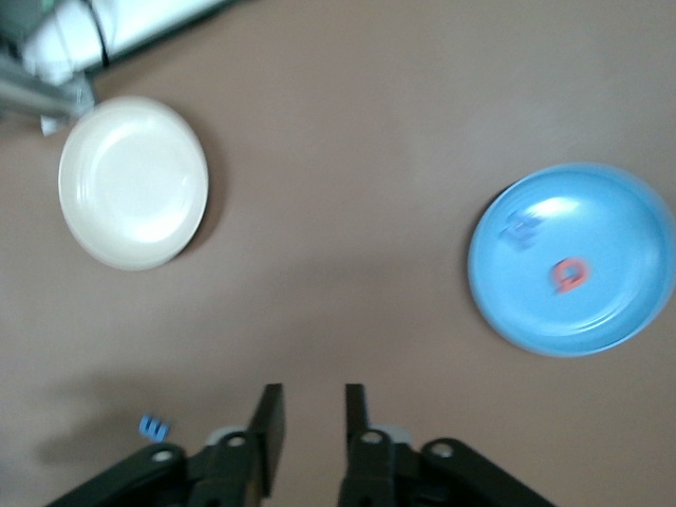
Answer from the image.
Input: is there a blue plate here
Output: yes
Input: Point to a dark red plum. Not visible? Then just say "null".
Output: null
